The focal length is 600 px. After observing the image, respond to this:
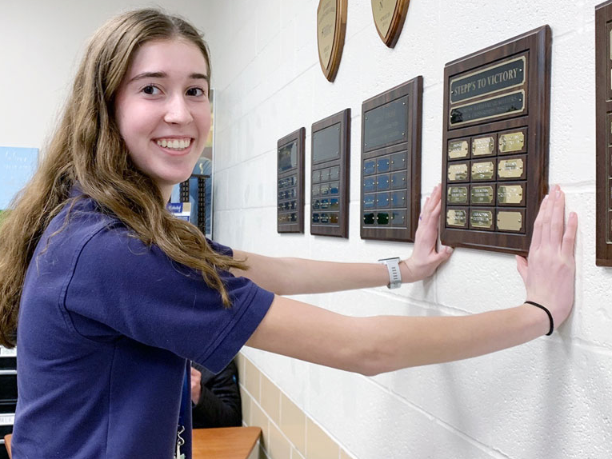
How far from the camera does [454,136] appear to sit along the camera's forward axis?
3.44 feet

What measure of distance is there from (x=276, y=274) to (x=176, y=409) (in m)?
0.40

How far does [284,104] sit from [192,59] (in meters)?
1.03

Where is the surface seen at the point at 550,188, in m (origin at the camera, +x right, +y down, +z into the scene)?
(0.35, -0.06, 0.87)

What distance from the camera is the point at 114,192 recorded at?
91cm

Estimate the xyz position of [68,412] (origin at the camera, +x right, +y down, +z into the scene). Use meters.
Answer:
(-0.36, 0.28, 0.91)

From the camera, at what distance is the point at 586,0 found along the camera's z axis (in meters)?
0.81

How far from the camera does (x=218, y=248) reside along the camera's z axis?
1.15 m

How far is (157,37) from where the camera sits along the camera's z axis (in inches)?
39.6

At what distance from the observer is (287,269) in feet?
4.28

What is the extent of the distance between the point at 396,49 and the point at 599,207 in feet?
2.12

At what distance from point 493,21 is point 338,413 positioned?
1058 millimetres

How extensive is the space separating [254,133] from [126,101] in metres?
1.48

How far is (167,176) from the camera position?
1041mm

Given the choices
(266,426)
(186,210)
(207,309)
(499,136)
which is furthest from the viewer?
(186,210)

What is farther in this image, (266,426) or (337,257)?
(266,426)

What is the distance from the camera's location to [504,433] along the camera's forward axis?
0.97 metres

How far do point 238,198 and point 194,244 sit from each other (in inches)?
74.6

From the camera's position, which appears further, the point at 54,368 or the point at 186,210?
the point at 186,210

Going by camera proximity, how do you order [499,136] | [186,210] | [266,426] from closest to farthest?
[499,136] → [266,426] → [186,210]

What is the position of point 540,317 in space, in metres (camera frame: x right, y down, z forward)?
(0.32, 0.12, 0.83)

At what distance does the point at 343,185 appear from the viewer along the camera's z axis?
4.96 feet

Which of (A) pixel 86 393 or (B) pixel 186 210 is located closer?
(A) pixel 86 393
